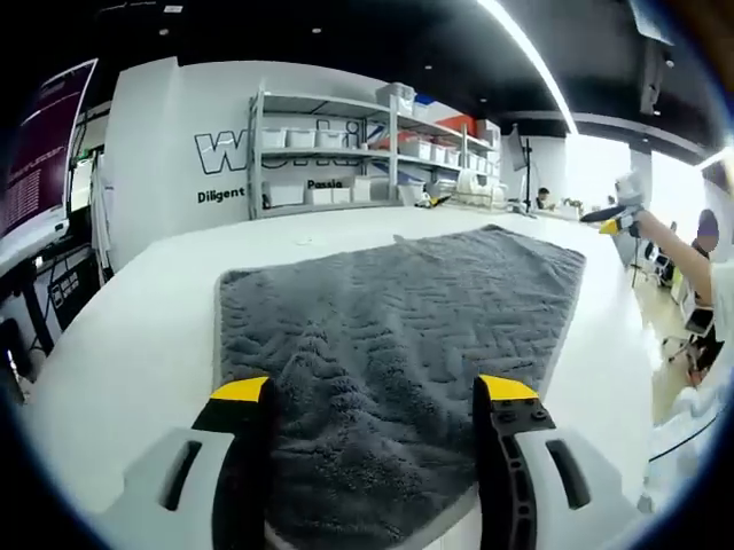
the point at (281, 435) z distance from camera = 3.8 in.
the point at (188, 144) camera depth = 65.8 in.
the point at (406, 103) depth value = 98.4 in.
